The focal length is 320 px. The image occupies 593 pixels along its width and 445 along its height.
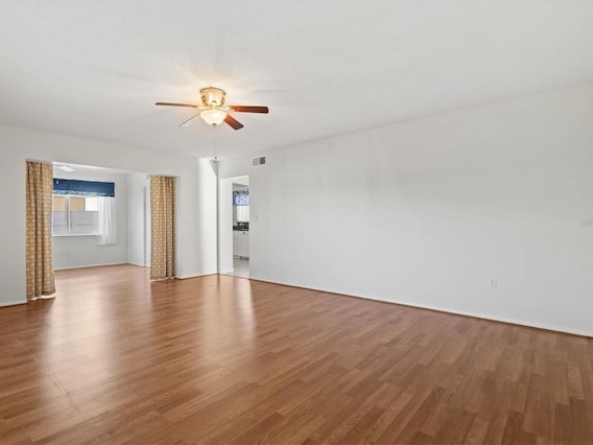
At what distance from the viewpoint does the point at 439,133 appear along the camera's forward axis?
440cm

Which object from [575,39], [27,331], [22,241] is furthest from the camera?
[22,241]

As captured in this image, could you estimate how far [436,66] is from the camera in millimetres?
3009

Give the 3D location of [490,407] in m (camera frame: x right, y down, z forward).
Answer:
(1.28, 1.23, 2.16)

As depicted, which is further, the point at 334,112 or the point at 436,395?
the point at 334,112

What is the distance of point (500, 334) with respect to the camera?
352cm

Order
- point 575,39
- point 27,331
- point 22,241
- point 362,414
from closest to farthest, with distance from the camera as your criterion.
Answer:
point 362,414, point 575,39, point 27,331, point 22,241

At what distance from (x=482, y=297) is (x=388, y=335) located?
4.96ft

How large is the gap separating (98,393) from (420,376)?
2.42 m

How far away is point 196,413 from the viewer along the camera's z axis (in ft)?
6.62

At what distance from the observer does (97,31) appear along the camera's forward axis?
2288mm

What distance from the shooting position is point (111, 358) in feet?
9.17

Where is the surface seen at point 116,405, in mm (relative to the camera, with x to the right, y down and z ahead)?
(-1207, 1226, 2072)

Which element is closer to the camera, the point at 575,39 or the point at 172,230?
the point at 575,39

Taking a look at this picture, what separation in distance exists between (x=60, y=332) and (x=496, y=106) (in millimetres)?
5768

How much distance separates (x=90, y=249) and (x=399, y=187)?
820 centimetres

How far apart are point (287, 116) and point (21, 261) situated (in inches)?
180

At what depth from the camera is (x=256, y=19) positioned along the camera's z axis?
7.28ft

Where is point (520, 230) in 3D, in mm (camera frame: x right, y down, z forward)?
(2615, 91, 3836)

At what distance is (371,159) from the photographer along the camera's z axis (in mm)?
5048

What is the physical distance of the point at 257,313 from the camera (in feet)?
13.8

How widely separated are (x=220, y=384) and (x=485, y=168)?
3863mm

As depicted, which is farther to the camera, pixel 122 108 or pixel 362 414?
pixel 122 108
